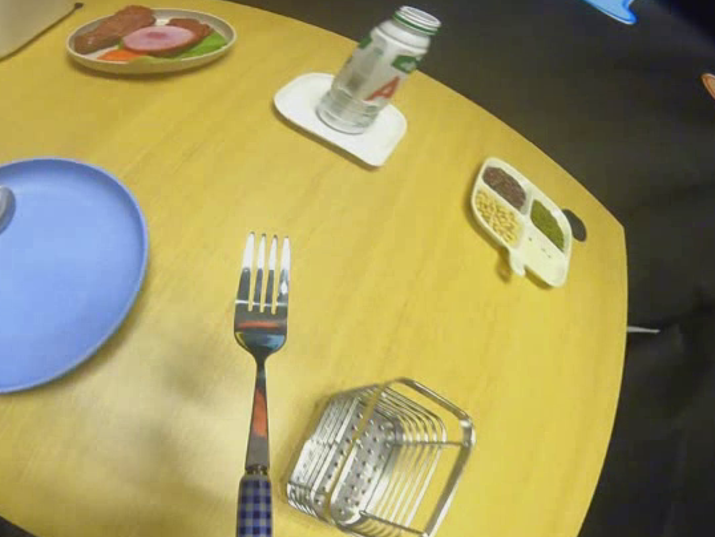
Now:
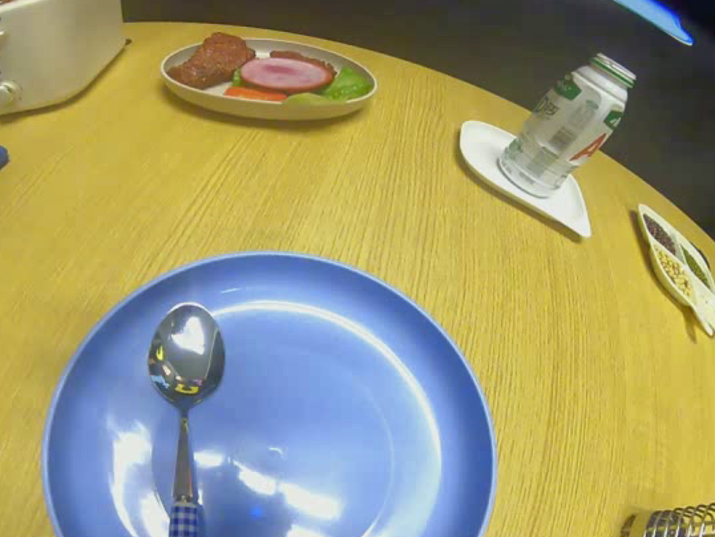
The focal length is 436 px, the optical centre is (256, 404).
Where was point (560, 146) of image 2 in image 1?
[353, 89]
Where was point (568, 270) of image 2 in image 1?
[340, 189]
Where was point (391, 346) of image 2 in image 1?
[109, 217]
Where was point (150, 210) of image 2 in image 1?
[15, 136]
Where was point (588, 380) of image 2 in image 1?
[302, 266]
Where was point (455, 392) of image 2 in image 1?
[135, 243]
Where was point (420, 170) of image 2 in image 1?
[229, 109]
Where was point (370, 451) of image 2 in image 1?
[71, 277]
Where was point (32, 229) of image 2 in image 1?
out of view
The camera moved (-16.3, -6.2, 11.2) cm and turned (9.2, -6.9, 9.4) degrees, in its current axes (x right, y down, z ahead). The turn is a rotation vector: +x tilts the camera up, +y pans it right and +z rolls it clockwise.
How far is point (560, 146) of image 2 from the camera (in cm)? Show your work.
Match in image 1: (353, 89)
Lens distortion: too large to triangulate
Depth ≈ 22.0 cm
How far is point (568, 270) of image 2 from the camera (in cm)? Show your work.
Match in image 1: (340, 189)
Lens distortion: too large to triangulate
Depth ≈ 26.3 cm
